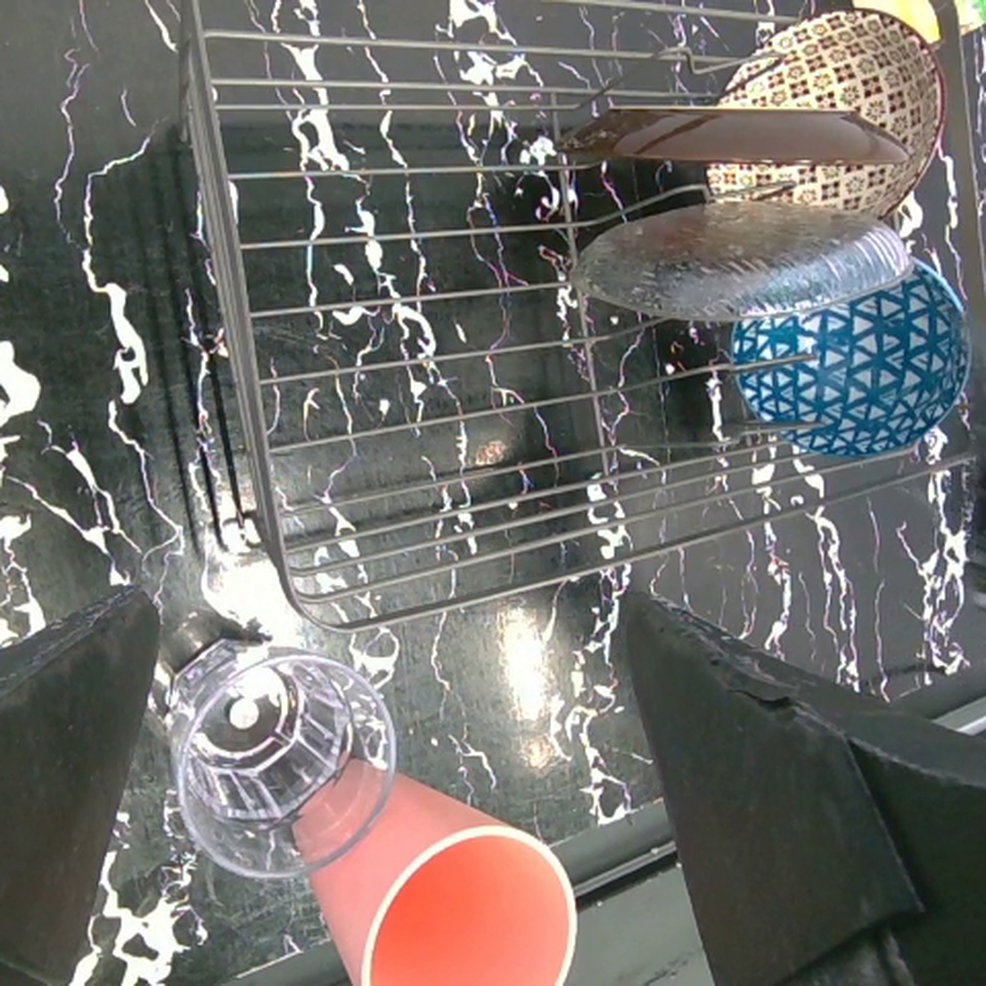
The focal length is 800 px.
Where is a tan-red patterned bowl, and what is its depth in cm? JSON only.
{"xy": [855, 70], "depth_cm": 40.4}
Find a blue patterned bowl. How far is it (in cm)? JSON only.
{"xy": [855, 362], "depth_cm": 46.2}
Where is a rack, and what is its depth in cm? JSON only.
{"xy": [424, 370], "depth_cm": 41.4}
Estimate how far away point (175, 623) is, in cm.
36.4
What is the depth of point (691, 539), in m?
0.487
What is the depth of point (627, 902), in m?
0.470
